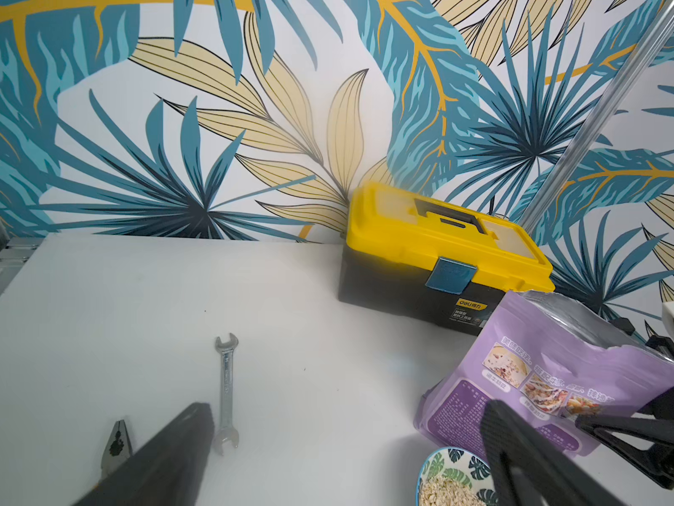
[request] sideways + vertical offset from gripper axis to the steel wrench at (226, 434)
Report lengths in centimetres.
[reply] 13.7 to the left / 23.6 down
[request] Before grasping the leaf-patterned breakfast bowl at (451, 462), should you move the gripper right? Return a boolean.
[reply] true
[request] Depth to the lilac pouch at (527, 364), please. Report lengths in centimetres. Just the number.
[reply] 29.6
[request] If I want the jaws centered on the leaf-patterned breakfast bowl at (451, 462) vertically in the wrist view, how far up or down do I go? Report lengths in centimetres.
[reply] 26.7 down
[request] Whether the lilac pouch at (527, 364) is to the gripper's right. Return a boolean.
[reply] true
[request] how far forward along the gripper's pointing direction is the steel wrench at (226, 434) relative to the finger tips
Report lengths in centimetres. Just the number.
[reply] 14.0
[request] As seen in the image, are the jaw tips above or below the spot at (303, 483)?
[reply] above
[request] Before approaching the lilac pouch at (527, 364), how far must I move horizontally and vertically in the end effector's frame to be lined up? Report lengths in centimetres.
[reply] 19.0 to the right / 14.4 down
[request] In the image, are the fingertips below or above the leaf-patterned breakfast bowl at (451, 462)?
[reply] above
